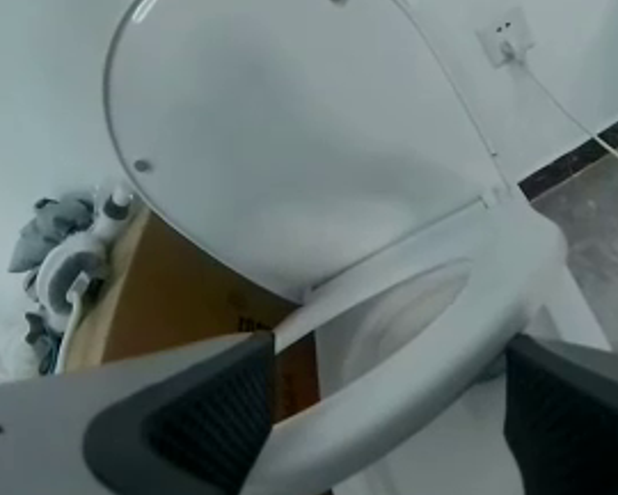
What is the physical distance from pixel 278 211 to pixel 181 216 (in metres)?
0.12

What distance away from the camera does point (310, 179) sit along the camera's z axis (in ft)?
1.21

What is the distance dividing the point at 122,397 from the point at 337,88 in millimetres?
285

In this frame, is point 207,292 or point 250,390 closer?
point 250,390

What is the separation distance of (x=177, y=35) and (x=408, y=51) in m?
0.20

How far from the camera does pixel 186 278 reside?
53.3 centimetres

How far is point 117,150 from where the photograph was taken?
358 mm

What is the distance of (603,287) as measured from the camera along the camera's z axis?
21.59 inches

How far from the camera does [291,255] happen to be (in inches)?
18.20

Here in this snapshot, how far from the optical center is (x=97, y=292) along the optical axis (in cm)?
57.0

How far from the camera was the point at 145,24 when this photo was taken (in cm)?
25.6

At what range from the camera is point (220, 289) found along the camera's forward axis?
57.6 centimetres

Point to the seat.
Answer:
(417, 351)

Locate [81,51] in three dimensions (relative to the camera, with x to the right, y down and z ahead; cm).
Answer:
(-38.5, -28.9, 47.0)

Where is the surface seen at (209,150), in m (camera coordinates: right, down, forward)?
(-0.105, -0.096, 0.347)

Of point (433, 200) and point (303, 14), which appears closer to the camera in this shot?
point (303, 14)

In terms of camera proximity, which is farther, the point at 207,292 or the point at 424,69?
the point at 207,292

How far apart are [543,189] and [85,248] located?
960 millimetres
